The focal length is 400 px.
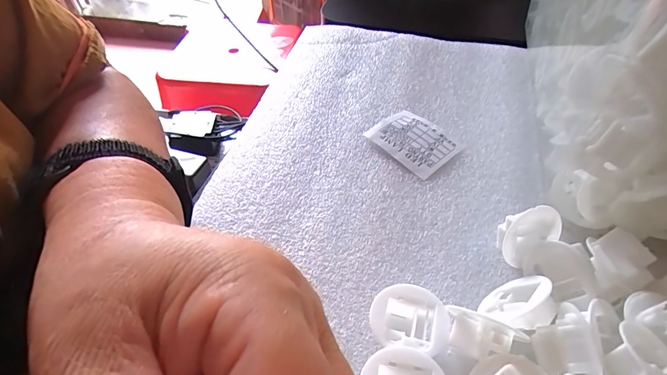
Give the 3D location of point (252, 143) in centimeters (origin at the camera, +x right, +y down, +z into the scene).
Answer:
(-5.3, -2.9, 26.4)

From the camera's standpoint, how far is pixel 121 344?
85 millimetres

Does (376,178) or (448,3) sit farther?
(448,3)

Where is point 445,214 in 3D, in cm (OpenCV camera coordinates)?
(6.2, 1.5, 22.4)

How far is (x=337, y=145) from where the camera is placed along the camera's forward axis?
0.26 meters

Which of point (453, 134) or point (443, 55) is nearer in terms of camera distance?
point (453, 134)

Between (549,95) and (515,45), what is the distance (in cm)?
11.0

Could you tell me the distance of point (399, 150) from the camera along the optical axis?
25.5 cm

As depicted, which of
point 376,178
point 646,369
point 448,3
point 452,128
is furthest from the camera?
point 448,3

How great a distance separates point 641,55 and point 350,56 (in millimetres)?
223

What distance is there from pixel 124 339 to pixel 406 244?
0.15 metres

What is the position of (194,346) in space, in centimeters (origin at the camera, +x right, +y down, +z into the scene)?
(-2.9, 3.3, 8.4)

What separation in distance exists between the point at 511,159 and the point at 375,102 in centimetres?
10.1

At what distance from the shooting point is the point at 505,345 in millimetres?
153

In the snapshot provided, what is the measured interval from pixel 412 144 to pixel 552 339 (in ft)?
0.45

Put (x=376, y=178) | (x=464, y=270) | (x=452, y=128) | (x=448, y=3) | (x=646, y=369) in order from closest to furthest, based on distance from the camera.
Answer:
(x=646, y=369)
(x=464, y=270)
(x=376, y=178)
(x=452, y=128)
(x=448, y=3)

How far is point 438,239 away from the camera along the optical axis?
21.3 centimetres

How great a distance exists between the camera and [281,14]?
1529 mm

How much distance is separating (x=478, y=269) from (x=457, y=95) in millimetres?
147

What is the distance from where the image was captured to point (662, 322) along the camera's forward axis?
0.16 meters

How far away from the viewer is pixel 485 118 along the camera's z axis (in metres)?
0.28

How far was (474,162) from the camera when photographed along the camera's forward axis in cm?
25.2

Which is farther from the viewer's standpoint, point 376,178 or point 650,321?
point 376,178
